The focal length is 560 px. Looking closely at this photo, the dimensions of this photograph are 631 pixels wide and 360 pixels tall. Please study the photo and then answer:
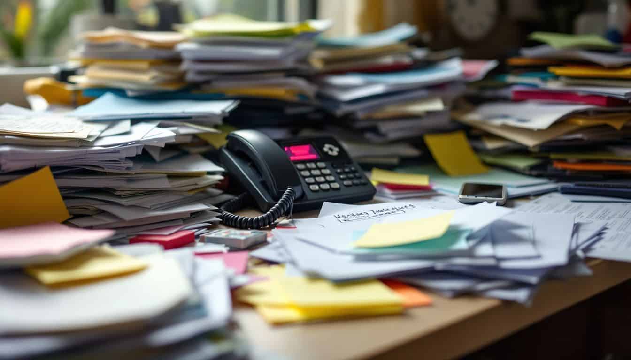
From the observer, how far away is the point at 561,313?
103 centimetres

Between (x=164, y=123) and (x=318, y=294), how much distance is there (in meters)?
0.49

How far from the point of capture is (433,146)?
3.87 ft

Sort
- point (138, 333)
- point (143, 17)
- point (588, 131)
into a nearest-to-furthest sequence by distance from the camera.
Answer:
point (138, 333), point (588, 131), point (143, 17)

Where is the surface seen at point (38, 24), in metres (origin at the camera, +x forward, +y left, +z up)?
(4.36, 2.15, 1.21)

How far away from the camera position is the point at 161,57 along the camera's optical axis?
1.12 meters

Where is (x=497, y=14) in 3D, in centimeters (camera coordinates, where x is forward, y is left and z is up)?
(203, -66, 60)

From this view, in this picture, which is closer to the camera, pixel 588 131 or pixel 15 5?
pixel 588 131

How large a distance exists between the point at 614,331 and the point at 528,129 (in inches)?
17.1

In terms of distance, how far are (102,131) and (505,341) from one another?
75 cm

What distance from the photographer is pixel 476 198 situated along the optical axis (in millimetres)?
893

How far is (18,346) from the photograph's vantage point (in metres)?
0.41

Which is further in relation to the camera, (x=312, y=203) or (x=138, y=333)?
(x=312, y=203)

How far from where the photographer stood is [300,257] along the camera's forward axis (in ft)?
2.02

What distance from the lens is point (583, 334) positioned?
1104mm

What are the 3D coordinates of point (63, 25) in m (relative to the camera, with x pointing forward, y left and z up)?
(4.40, 1.98, 1.21)

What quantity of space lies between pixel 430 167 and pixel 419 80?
0.60 feet

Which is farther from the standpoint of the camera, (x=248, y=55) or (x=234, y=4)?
(x=234, y=4)

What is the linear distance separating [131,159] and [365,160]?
499mm

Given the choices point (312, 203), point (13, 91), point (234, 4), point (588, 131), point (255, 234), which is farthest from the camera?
point (234, 4)

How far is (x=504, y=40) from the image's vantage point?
80.4 inches

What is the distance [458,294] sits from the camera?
574mm

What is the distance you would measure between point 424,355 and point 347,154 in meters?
0.52
